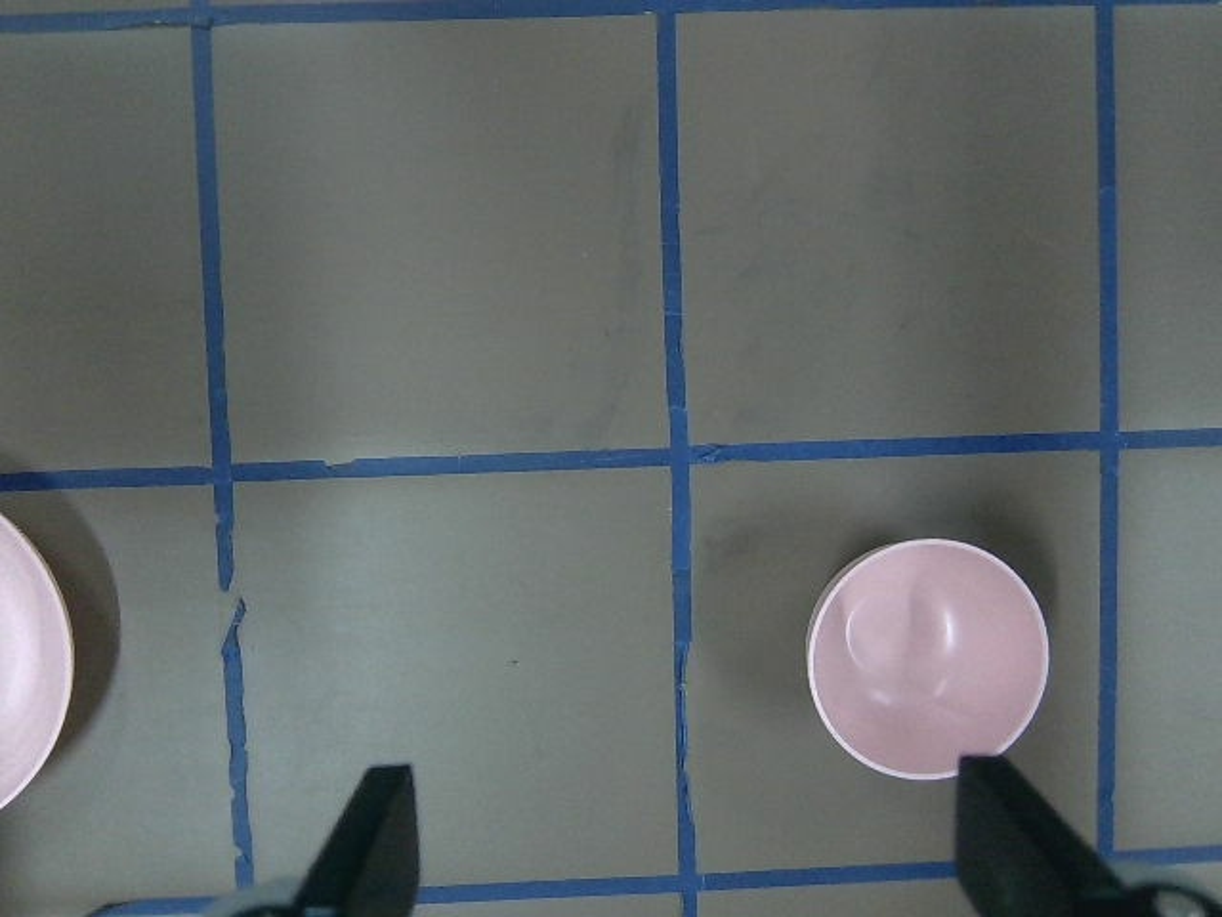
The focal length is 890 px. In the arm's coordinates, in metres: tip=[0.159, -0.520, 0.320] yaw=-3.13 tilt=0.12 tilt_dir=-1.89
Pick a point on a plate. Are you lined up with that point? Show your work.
Plate: pixel (35, 631)
Where the gripper would land: (621, 572)
Error right in the image ~ -0.308 m
Error up in the image ~ -0.023 m
Image right, in the arm's axes = (cos(yaw), sin(yaw)) = (cos(-3.13), sin(-3.13)) = (-1.000, -0.012)
Image up, in the arm's axes = (-sin(yaw), cos(yaw)) = (0.012, -1.000)
Move = error right * image right + error up * image up = -0.308 * (-1.000, -0.012) + (-0.023) * (0.012, -1.000) = (0.308, 0.027) m
Target = tip + move = (0.159, -0.520) + (0.308, 0.027) = (0.467, -0.493) m
Distance to move = sqrt(0.308**2 + 0.027**2) = 0.309 m
Lined up (within 0.02 m)? 0.309 >= 0.02, so no
